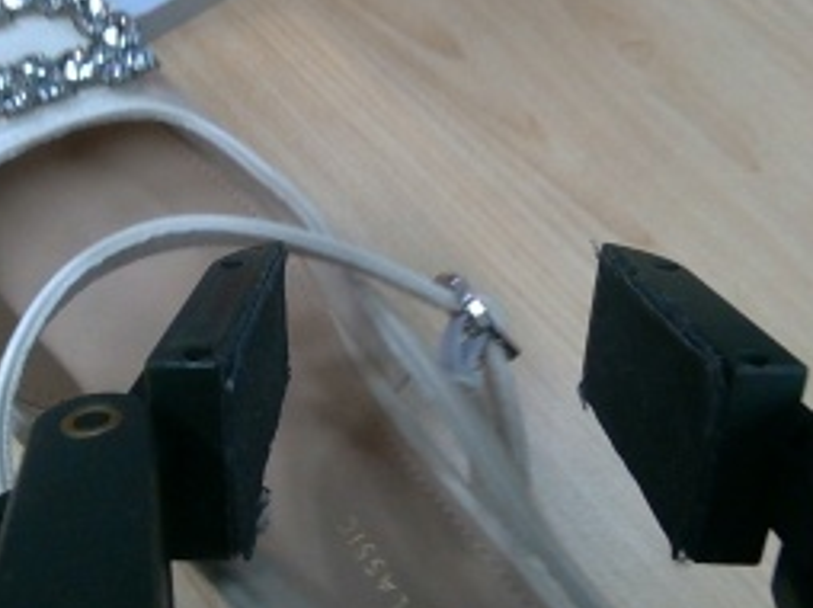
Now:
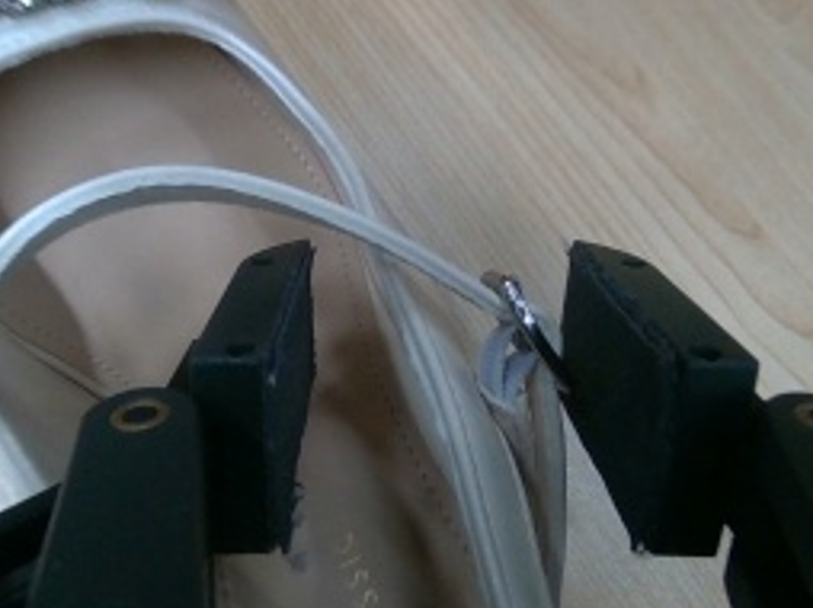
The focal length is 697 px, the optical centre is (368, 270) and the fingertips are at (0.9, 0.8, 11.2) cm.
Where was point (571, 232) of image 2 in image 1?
[494, 256]
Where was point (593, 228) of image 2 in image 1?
[513, 252]
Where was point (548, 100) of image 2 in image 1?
[460, 148]
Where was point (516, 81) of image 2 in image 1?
[430, 135]
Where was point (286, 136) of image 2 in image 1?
[241, 199]
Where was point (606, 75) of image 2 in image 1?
[504, 122]
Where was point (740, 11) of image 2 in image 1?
[605, 60]
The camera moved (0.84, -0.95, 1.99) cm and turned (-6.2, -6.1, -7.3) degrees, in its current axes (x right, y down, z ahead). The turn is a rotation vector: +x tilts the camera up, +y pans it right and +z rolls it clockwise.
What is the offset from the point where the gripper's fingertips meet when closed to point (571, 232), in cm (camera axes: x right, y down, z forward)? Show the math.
Match in image 1: (494, 256)
Lens distortion: small
Without the rotation = (494, 256) rotated by (6.2, 6.1, 7.3) degrees = (579, 200)
Shift in y = 200 - 232 = -32 px
Pixels from centre = 200 - 270 = -70 px
Depth = (focal length * move down - pixels from centre * move ahead) / shift = (697 * (-0.95) - (-70) * 1.99) / (-32) = (-662.15 - (-139.3)) / (-32) = -522.85 / (-32) = 16.3 cm
Right of the camera = (x - centre x) * depth / focal length = (571 - 368) * 16.3 / 697 = 4.7 cm
Down from the camera = (y - centre y) * depth / focal length = (232 - 270) * 16.3 / 697 = -0.9 cm
From the fingertips = (right, down, depth) - fingertips = (4.7, -0.9, 16.3) - (0.9, 0.8, 11.2) = (3.8, -1.7, 5.1) cm
Would the fingertips close on that exact spot? no
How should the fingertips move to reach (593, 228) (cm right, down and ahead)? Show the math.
Match in image 1: (513, 252)
Lens distortion: small
Without the rotation = (513, 252) rotated by (6.2, 6.1, 7.3) degrees = (600, 199)
Shift in y = 199 - 228 = -29 px
Pixels from centre = 199 - 270 = -71 px
Depth = (focal length * move down - pixels from centre * move ahead) / shift = (697 * (-0.95) - (-71) * 1.99) / (-29) = (-662.15 - (-141.29)) / (-29) = -520.86 / (-29) = 18.0 cm
Right of the camera = (x - centre x) * depth / focal length = (593 - 368) * 18.0 / 697 = 5.8 cm
Down from the camera = (y - centre y) * depth / focal length = (228 - 270) * 18.0 / 697 = -1.1 cm
From the fingertips = (right, down, depth) - fingertips = (5.8, -1.1, 18.0) - (0.9, 0.8, 11.2) = (4.9, -1.9, 6.8) cm
Would the fingertips close on that exact spot? no
